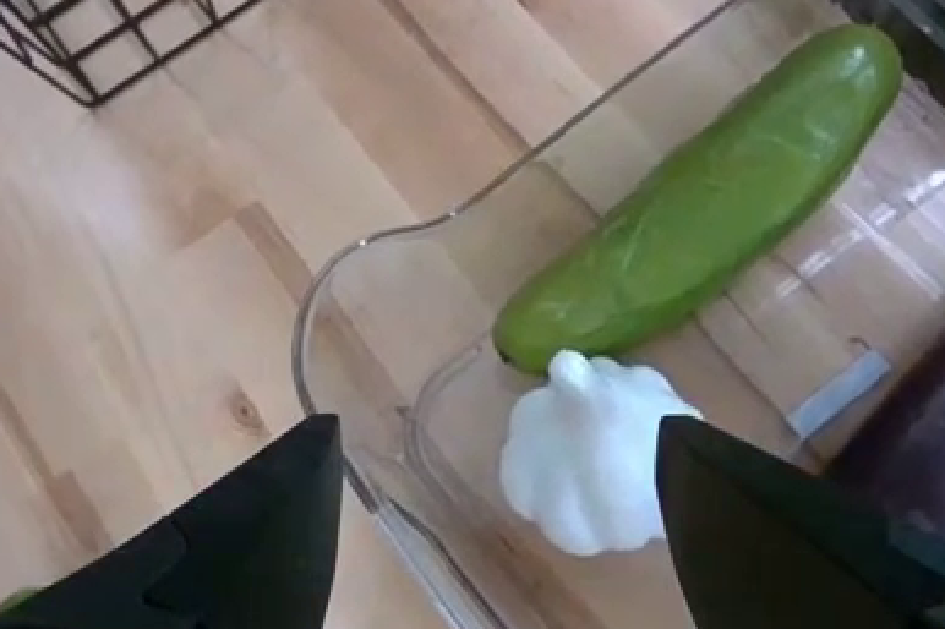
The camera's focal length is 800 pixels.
<question>To open up space between the gripper and the white garlic located at x=591, y=451, which way should the gripper move sideways?</question>
<answer>left</answer>
<question>does the green cucumber located at x=706, y=197 sit within 4.4 cm of the gripper's straight-ahead line?</question>
<answer>No</answer>
<question>The green cucumber located at x=706, y=197 doesn't move. Which direction in the frame, up or down, does the white garlic located at x=591, y=451 have to travel to reach it?</question>
<answer>up</answer>
